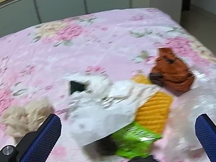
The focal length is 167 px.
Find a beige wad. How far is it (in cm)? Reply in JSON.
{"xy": [26, 116], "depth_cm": 20.6}
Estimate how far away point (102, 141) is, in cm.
19.1
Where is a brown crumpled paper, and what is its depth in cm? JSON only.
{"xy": [172, 73], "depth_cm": 24.9}
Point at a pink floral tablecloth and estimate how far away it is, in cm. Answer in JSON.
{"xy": [52, 58], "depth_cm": 35.9}
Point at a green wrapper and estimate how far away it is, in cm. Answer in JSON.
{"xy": [134, 138], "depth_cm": 18.0}
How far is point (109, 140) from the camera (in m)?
0.19
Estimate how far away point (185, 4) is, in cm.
235.3
